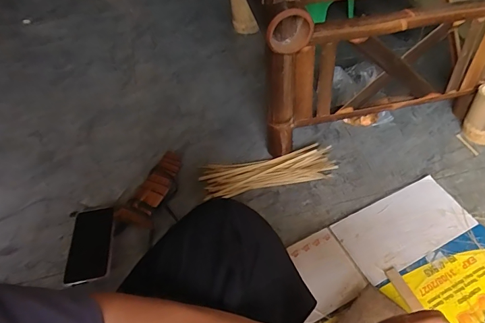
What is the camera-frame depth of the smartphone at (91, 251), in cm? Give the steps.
Opposite edges: (94, 209), (85, 282)
Actual size across the line of sight: about 14.8 cm
Size in the image = sqrt((94 - 85)^2 + (282 - 209)^2) = 74 px
Focal length: about 390 px
Depth = focal length * actual size / size in the image = 390 * 14.8 / 74 = 78.0 cm
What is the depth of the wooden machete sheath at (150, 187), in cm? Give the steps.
Opposite edges: (179, 155), (117, 223)
Actual size across the line of sight: about 20.1 cm
Size in the image = sqrt((179 - 117)^2 + (223 - 155)^2) = 92 px
Depth = focal length * actual size / size in the image = 390 * 20.1 / 92 = 85.2 cm
